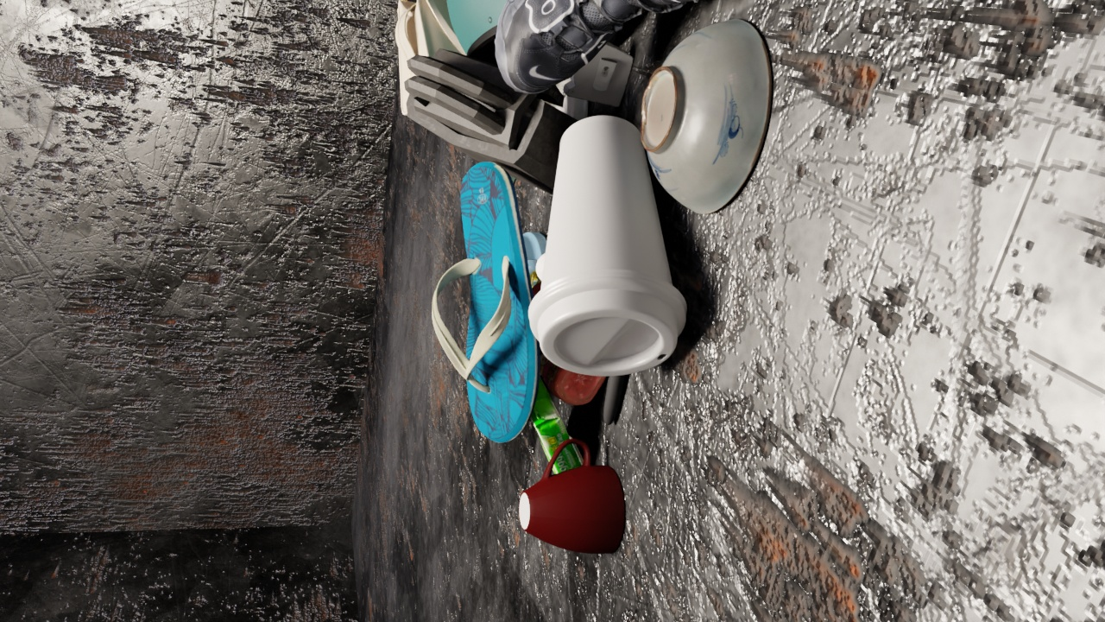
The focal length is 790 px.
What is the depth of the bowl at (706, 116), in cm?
62.7
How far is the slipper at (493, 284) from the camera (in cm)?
80.8
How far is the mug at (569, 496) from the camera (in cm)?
79.2
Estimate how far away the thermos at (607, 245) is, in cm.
70.7
